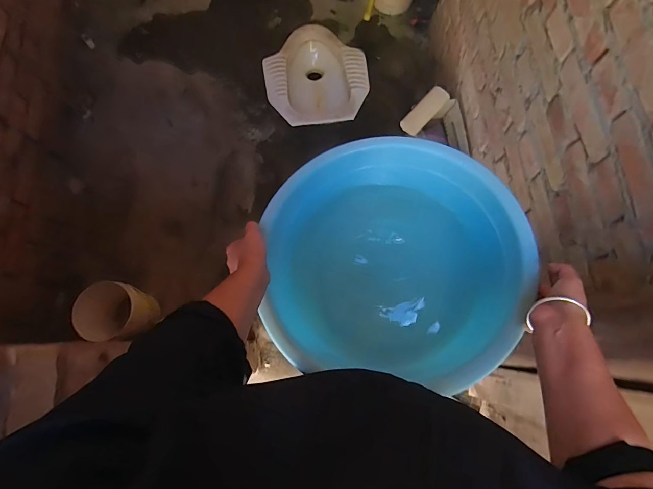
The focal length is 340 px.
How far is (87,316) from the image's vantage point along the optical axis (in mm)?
959

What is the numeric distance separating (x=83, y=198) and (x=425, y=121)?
120.8cm

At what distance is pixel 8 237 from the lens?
3.323 feet

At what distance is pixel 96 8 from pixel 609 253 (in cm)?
190.6

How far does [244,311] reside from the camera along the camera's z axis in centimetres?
45.0

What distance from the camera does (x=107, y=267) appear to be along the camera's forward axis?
4.189 feet

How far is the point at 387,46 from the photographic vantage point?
57.44 inches

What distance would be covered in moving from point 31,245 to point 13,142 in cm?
31.5

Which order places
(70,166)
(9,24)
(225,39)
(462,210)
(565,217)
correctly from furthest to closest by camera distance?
(225,39), (70,166), (9,24), (565,217), (462,210)

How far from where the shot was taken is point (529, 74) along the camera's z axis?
826 mm

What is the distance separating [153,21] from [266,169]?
885mm

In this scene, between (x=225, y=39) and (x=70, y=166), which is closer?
(x=70, y=166)

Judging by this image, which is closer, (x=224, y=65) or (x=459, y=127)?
(x=459, y=127)

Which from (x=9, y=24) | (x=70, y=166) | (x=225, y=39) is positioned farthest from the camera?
(x=225, y=39)

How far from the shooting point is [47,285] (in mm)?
1110

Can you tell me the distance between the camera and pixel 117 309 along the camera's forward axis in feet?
3.319

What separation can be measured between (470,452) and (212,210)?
118.5 cm

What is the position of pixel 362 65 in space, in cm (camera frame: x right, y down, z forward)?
(14.6, -73.0, 141.1)

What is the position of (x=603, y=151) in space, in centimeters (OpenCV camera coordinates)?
(50.6, -17.0, 63.1)

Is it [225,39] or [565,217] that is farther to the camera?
[225,39]

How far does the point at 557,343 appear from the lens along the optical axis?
385 mm

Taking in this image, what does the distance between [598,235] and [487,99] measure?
55.7cm

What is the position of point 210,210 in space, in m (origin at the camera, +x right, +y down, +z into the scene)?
(-0.418, -0.123, 1.245)
